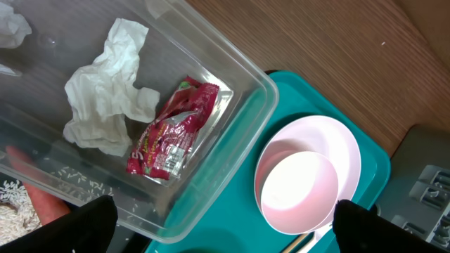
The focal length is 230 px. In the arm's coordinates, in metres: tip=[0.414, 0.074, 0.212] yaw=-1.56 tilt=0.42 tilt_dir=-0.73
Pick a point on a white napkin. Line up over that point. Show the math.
White napkin: pixel (105, 98)
Going straight down, the gripper lands at: (181, 135)
Gap right in the picture ≈ -0.077 m
Gap up in the picture ≈ 0.040 m
Picture right, in the arm's axes = (cos(yaw), sin(yaw)) = (cos(-1.56), sin(-1.56)) = (0.011, -1.000)
Picture up, in the arm's axes = (-sin(yaw), cos(yaw)) = (1.000, 0.011)
Move = gap right × picture right + gap up × picture up = -0.077 × (0.011, -1.000) + 0.040 × (1.000, 0.011) = (0.039, 0.077) m
Goal = tip + move = (0.414, 0.074) + (0.039, 0.077) = (0.453, 0.151) m
Distance to move = √(0.039² + 0.077²) = 0.086 m
Already lined up (within 0.02 m)? 0.086 ≥ 0.02, so no
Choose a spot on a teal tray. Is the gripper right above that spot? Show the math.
Teal tray: pixel (232, 230)
Going straight down, the gripper lands at: (181, 135)
Gap right in the picture ≈ 0.078 m
Gap up in the picture ≈ -0.160 m
Picture right, in the arm's axes = (cos(yaw), sin(yaw)) = (cos(-1.56), sin(-1.56)) = (0.011, -1.000)
Picture up, in the arm's axes = (-sin(yaw), cos(yaw)) = (1.000, 0.011)
Move = gap right × picture right + gap up × picture up = 0.078 × (0.011, -1.000) + (-0.160) × (1.000, 0.011) = (-0.159, -0.080) m
Goal = tip + move = (0.414, 0.074) + (-0.159, -0.080) = (0.255, -0.006) m
Distance to move = √((-0.159)² + (-0.080)²) = 0.178 m
Lined up (within 0.02 m)? 0.178 ≥ 0.02, so no
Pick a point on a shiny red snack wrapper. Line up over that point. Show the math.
Shiny red snack wrapper: pixel (158, 155)
Going straight down, the gripper lands at: (181, 135)
Gap right in the picture ≈ -0.025 m
Gap up in the picture ≈ -0.023 m
Picture right, in the arm's axes = (cos(yaw), sin(yaw)) = (cos(-1.56), sin(-1.56)) = (0.011, -1.000)
Picture up, in the arm's axes = (-sin(yaw), cos(yaw)) = (1.000, 0.011)
Move = gap right × picture right + gap up × picture up = -0.025 × (0.011, -1.000) + (-0.023) × (1.000, 0.011) = (-0.023, 0.025) m
Goal = tip + move = (0.414, 0.074) + (-0.023, 0.025) = (0.391, 0.099) m
Distance to move = √((-0.023)² + 0.025²) = 0.034 m
Already lined up (within 0.02 m)? 0.034 ≥ 0.02, so no
